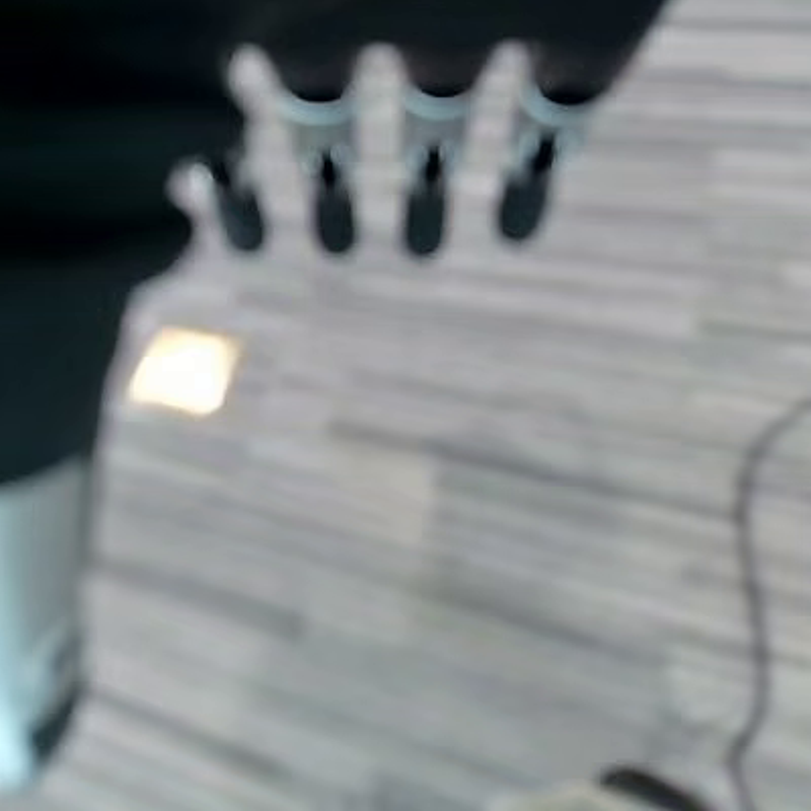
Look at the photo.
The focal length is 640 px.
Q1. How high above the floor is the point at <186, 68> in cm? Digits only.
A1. 58.0

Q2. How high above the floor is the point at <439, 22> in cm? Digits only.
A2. 56.6

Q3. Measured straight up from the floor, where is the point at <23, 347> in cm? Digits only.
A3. 56.2

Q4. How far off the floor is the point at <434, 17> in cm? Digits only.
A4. 56.6

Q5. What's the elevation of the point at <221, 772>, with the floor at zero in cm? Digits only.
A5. 0.0

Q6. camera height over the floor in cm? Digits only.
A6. 61.8

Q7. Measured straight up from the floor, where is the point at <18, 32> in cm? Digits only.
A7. 58.9

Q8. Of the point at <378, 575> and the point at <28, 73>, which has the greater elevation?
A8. point at <28, 73>

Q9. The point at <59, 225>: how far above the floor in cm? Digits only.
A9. 57.3

